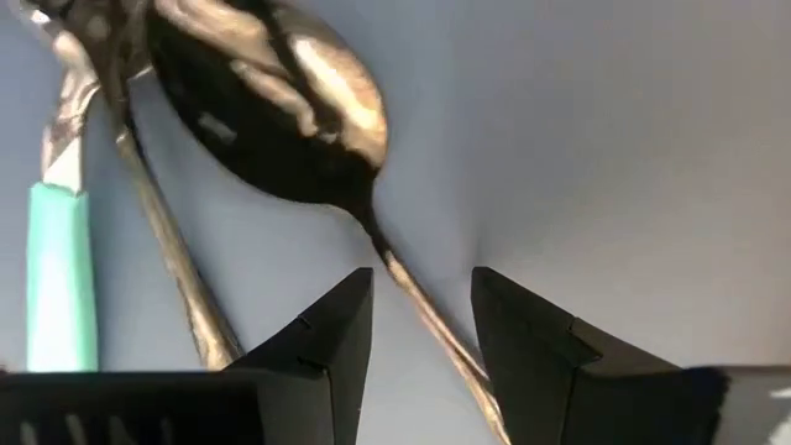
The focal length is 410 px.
you're the gripper. is the all-dark-metal spoon seen at (273, 87) less than 0.09 m from your fingertips?
[1] Yes
[2] No
[1] Yes
How far are the gripper fingertips from the teal-handled utensil seen at (61, 272)?
[1] 0.10 m
[2] 0.04 m
[3] 0.16 m
[4] 0.06 m
[1] 0.10 m
